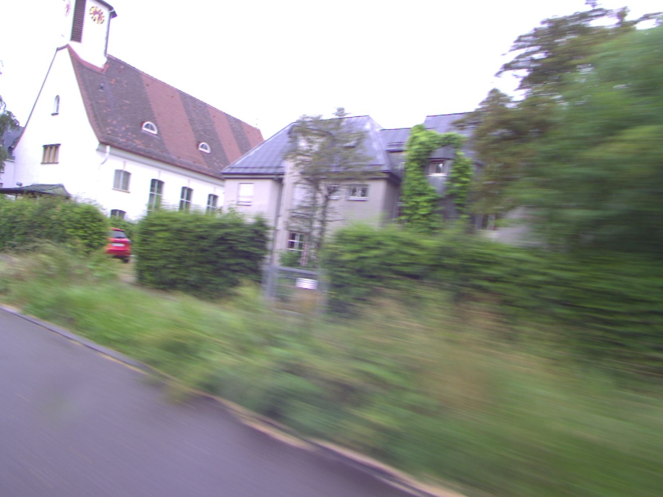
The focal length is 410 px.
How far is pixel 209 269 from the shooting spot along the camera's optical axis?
10.3 m

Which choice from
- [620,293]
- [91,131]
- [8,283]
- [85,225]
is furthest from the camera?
[91,131]

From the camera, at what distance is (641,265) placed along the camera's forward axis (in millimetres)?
6071

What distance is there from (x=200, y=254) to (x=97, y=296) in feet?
12.2

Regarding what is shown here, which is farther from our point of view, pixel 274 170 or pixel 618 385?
pixel 274 170

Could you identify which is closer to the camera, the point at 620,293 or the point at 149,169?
the point at 620,293

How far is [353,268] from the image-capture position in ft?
25.7

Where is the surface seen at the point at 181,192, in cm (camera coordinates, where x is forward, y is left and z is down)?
(3027, 1126, -407)

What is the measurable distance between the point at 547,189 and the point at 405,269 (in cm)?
283

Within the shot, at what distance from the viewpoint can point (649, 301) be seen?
5730 millimetres

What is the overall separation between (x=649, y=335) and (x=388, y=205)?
48.3ft

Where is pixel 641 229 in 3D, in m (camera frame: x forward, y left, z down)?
(6.00, -4.35, -0.25)

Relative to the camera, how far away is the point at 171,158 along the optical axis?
2913 centimetres

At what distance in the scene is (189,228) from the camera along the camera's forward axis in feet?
34.4

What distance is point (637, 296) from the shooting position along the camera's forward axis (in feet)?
18.7

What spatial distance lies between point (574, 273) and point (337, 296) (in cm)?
402

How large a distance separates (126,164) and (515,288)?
2635cm

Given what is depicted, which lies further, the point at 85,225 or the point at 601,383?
the point at 85,225

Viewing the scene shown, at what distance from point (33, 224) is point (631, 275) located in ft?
60.5

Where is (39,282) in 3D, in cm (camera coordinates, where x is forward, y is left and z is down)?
(757, 564, 62)

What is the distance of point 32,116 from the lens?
29.5 m

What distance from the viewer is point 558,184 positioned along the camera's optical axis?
27.9 ft

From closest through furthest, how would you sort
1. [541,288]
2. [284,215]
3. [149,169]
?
[541,288]
[284,215]
[149,169]
